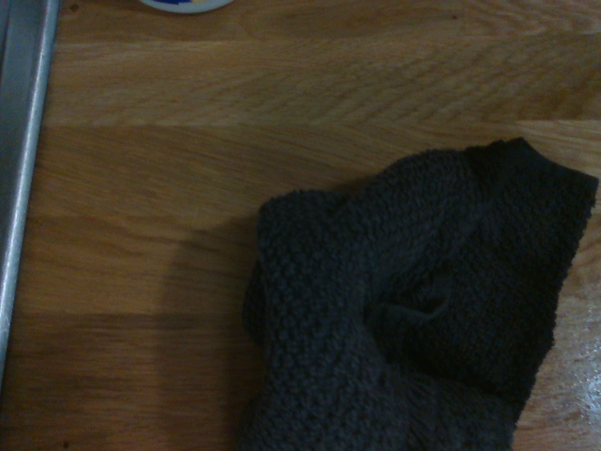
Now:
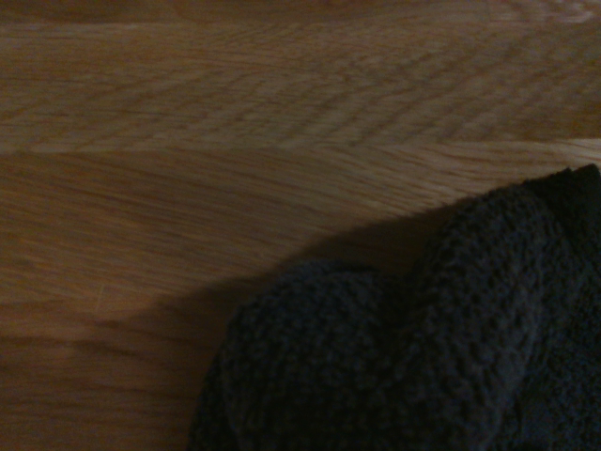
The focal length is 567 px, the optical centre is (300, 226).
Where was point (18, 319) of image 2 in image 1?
[147, 226]
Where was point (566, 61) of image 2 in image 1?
[520, 64]
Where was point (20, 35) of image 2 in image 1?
[148, 49]
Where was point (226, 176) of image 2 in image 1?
[274, 142]
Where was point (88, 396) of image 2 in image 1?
[187, 272]
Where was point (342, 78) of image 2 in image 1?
[355, 77]
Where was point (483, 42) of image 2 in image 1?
[458, 51]
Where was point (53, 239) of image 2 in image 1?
[168, 179]
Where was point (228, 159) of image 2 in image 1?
[276, 131]
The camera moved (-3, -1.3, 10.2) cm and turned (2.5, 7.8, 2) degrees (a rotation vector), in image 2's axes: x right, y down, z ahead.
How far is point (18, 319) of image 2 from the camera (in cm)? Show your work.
Same point in image 1: (147, 226)
Lens distortion: small
With the camera's turn undone = (147, 226) rotated by (-2.5, -7.8, -2) degrees = (61, 258)
Parallax in y = 258 - 319 = -61 px
Pixels from centre = 258 - 226 = 32 px
Depth = (focal length × move down - pixels from centre × move ahead) / parallax = (567 × (-1.3) - 32 × 10.2) / (-61) = (-737.1 - 326.4) / (-61) = -1063.5 / (-61) = 17.4 cm
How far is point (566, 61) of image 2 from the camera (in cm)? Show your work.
Same point in image 1: (520, 64)
Lens distortion: small
With the camera's turn undone = (520, 64) rotated by (-2.5, -7.8, -2) degrees = (428, 91)
Parallax in x = 428 - 566 = -138 px
Pixels from centre = 428 - 300 = 128 px
Depth = (focal length × move right - pixels from centre × move ahead) / parallax = (567 × (-3) - 128 × 10.2) / (-138) = (-1701 - 1305.6) / (-138) = -3006.6 / (-138) = 21.8 cm
